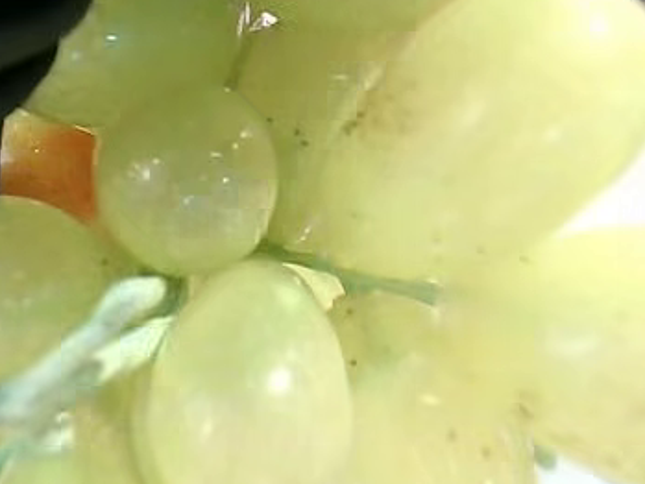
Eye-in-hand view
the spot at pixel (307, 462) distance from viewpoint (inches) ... 3.1
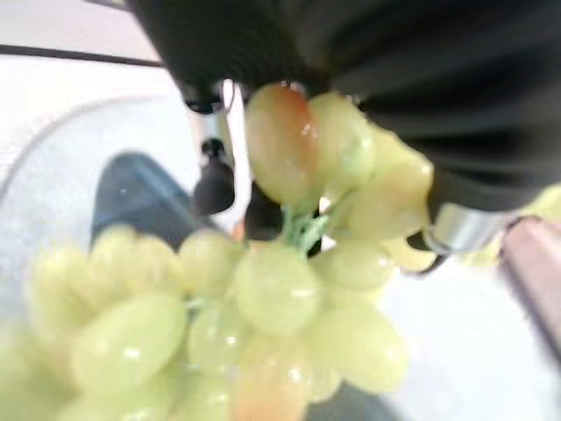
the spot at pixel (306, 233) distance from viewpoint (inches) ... 4.3
